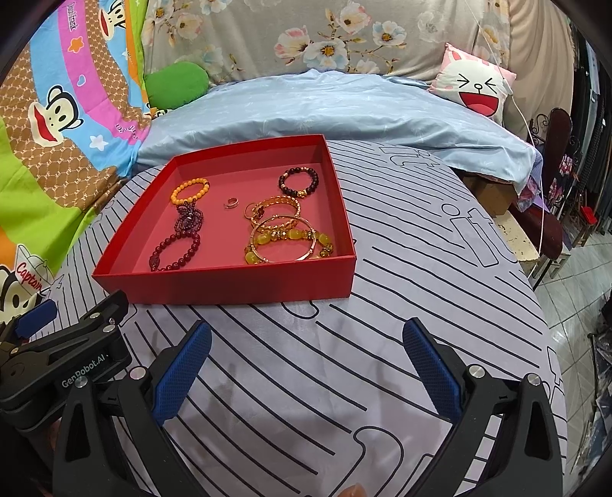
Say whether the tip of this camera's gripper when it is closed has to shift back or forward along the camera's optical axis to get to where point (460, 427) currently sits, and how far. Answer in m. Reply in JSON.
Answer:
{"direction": "back", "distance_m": 0.090}

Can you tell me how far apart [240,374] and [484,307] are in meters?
0.21

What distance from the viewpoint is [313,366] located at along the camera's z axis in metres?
0.15

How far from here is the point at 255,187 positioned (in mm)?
308

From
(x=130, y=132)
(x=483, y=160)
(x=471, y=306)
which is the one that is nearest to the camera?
(x=471, y=306)

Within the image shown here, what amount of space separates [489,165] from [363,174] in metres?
0.40

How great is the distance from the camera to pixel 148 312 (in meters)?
0.19

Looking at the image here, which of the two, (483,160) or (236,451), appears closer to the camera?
(236,451)

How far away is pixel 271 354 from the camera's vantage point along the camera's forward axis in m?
0.16

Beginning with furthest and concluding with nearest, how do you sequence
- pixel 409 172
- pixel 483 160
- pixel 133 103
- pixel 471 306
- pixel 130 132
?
1. pixel 133 103
2. pixel 130 132
3. pixel 483 160
4. pixel 409 172
5. pixel 471 306

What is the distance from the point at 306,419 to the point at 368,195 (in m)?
0.25

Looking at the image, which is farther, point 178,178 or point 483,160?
point 483,160

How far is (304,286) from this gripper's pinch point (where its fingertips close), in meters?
0.04

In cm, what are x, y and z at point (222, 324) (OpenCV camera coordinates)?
(-6.9, 5.4, 18.0)

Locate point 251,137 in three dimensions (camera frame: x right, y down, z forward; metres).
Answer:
(-0.124, -0.265, 0.464)

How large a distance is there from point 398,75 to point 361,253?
1230mm

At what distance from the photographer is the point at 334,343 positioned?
16.4cm

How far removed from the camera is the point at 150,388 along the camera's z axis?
0.186ft

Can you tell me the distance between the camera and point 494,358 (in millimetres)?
134

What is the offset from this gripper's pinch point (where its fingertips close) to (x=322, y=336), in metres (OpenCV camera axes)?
(0.010, 0.022, 0.040)

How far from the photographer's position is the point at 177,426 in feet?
0.40

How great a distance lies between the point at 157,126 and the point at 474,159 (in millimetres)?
934

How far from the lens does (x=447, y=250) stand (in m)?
0.21

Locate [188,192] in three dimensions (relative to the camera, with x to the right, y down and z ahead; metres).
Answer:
(-0.181, -0.100, 0.320)

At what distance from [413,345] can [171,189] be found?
1.199 feet

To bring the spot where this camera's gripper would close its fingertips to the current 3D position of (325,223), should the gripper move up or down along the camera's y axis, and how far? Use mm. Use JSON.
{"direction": "up", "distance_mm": 72}

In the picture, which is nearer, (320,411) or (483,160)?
(320,411)
